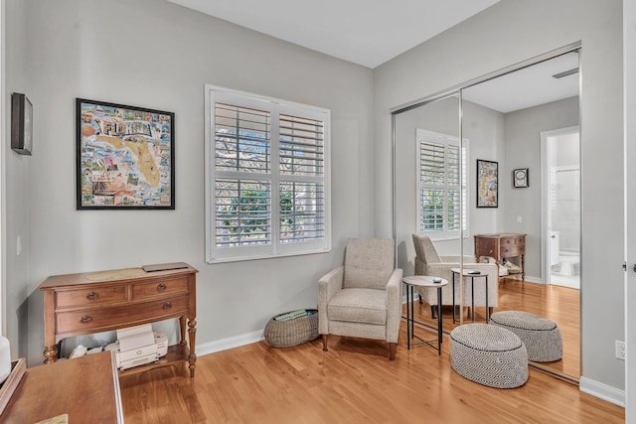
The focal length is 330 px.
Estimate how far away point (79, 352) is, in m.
2.162
